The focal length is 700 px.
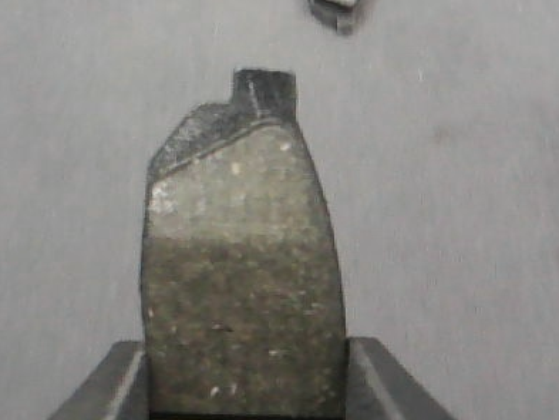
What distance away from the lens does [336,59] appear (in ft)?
1.25

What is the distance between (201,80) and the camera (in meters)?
0.37

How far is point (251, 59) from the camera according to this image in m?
0.38

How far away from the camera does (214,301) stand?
11.7 cm

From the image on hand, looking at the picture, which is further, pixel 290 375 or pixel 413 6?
pixel 413 6

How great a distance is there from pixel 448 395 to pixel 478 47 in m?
0.19

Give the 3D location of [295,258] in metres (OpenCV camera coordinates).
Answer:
(0.003, 0.008, 0.118)

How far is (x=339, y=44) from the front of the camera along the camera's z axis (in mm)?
386

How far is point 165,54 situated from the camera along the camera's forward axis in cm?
37.7

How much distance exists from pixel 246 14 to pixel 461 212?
6.27 inches

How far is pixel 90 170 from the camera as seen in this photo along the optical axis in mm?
341

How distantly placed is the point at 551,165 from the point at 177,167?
0.28 metres

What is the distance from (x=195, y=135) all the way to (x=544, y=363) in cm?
24.4

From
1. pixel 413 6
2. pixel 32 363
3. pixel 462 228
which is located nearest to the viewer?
pixel 32 363

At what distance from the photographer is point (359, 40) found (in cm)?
38.9

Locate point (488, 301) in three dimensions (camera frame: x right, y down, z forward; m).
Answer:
(0.094, 0.041, 0.324)

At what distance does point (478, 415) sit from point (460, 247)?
76 mm

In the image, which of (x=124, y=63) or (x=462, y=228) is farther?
(x=124, y=63)

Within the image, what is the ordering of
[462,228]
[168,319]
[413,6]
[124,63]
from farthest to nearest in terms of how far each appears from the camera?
1. [413,6]
2. [124,63]
3. [462,228]
4. [168,319]

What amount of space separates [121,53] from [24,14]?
0.06 m

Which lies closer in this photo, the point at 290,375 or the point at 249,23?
the point at 290,375

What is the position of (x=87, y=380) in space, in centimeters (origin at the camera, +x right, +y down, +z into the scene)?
(-2.9, 2.6, 10.6)

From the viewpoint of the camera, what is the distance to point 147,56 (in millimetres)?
376
